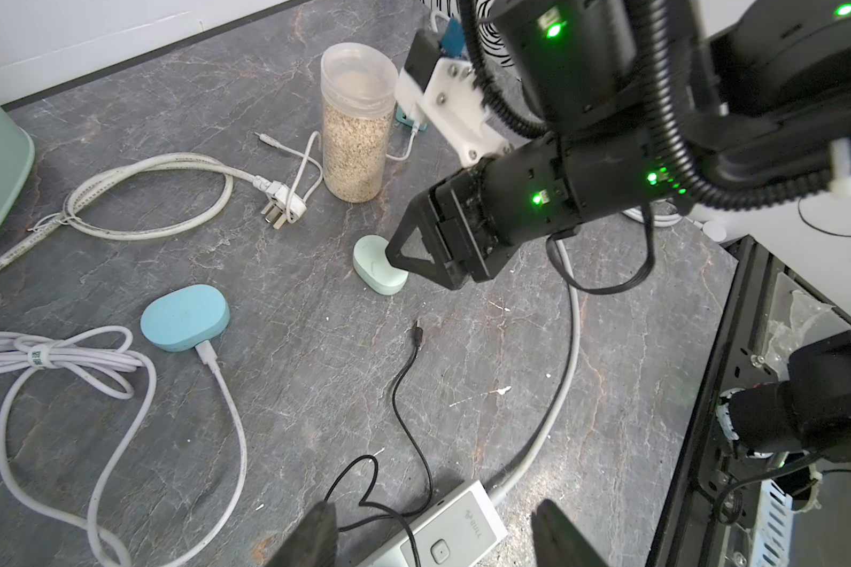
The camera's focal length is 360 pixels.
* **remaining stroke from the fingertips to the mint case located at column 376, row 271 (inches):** 10.6
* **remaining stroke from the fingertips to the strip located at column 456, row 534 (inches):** 4.1
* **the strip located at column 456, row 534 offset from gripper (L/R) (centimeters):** right: 1.7
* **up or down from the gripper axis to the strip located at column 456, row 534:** down
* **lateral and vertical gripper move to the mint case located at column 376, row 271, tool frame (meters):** left: 0.056, then down: 0.042
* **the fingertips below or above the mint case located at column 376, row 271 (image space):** below
